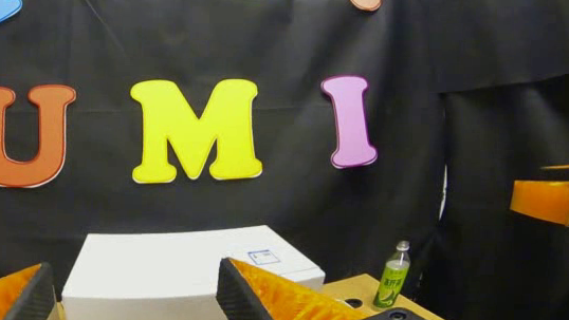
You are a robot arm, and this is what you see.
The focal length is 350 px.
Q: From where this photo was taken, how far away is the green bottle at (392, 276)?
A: About 69 cm.
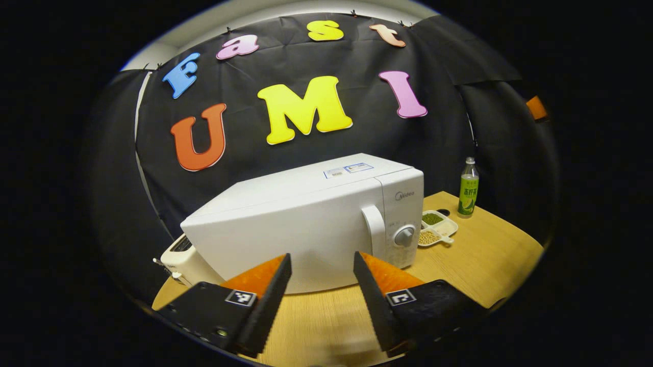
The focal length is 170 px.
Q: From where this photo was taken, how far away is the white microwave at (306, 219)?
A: About 20 cm.
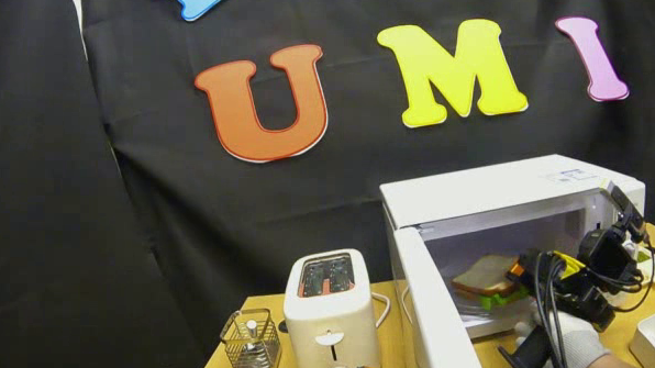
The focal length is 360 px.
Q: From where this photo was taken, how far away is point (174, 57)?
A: About 74 cm.
